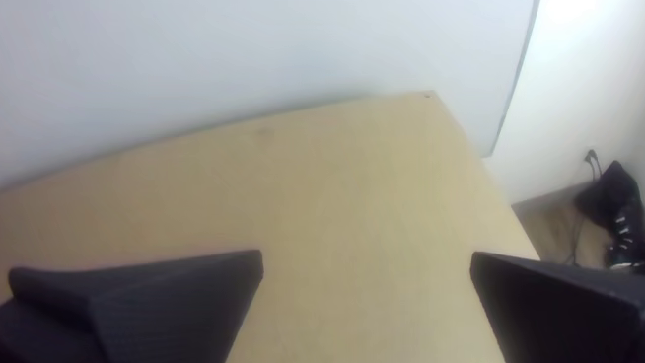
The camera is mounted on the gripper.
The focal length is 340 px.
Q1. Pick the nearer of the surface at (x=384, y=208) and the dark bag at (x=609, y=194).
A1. the surface at (x=384, y=208)

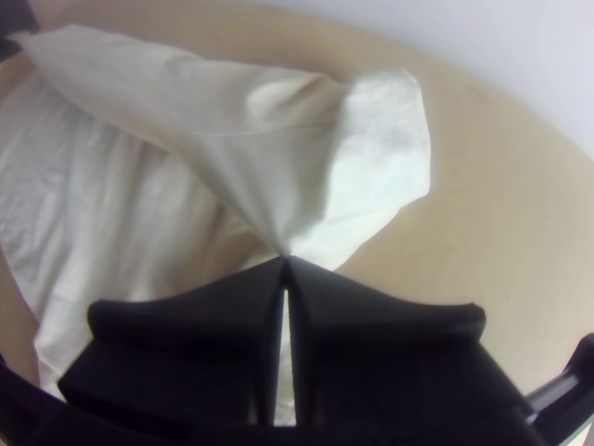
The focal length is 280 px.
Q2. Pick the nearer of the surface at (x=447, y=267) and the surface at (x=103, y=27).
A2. the surface at (x=447, y=267)

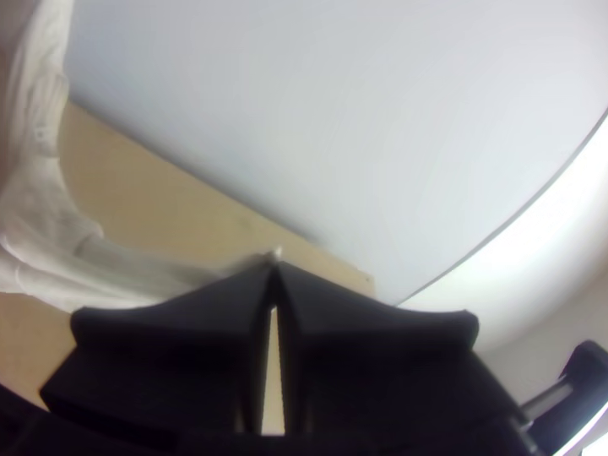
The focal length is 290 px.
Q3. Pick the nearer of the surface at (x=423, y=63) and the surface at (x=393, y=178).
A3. the surface at (x=423, y=63)

